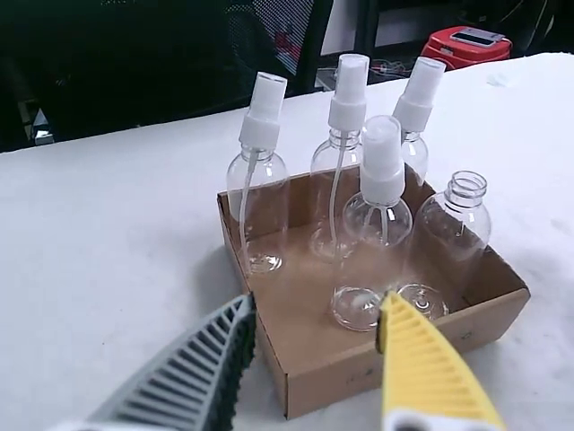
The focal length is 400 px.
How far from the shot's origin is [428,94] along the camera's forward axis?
26.2 cm

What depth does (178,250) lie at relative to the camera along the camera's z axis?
35.1 cm

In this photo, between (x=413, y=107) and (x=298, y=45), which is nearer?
(x=413, y=107)

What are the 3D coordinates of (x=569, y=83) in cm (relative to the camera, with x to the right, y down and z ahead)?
(41.1, -19.4, 58.8)

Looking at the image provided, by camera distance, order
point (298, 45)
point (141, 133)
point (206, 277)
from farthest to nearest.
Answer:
point (298, 45)
point (141, 133)
point (206, 277)

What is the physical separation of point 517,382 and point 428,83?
201 millimetres

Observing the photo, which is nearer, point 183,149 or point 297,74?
point 183,149

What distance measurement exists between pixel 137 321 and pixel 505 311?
0.816ft

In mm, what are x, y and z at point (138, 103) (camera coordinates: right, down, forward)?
(-241, -181, 653)

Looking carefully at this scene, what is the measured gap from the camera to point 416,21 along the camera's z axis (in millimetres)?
2447

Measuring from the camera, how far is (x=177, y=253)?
348 mm

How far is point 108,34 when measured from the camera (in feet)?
1.842

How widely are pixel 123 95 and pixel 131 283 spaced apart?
16.38 inches

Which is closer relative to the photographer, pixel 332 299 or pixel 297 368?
pixel 297 368

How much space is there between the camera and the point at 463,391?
3.65 inches

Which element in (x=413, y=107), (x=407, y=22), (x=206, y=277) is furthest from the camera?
(x=407, y=22)

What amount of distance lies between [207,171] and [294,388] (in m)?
0.274

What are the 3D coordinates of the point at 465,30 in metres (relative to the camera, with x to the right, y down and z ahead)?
(0.860, -0.904, 1.973)

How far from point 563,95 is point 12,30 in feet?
2.467

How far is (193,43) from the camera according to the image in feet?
2.017

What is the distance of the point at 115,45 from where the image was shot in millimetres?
576

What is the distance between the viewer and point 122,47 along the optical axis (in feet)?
1.906

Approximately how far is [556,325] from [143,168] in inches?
15.87
